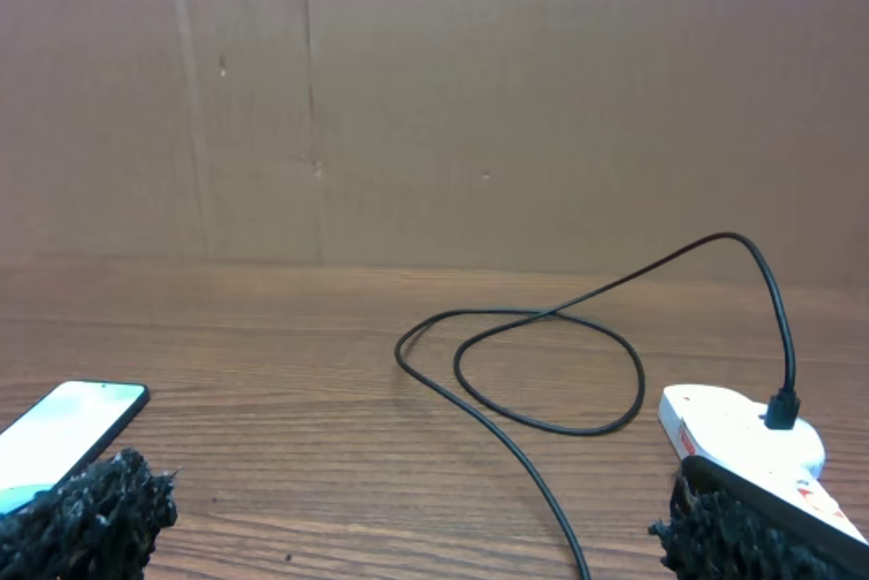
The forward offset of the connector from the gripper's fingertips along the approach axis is 167 millimeters.
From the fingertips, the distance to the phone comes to 375 millimeters.
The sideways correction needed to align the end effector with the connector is 203 millimeters right.
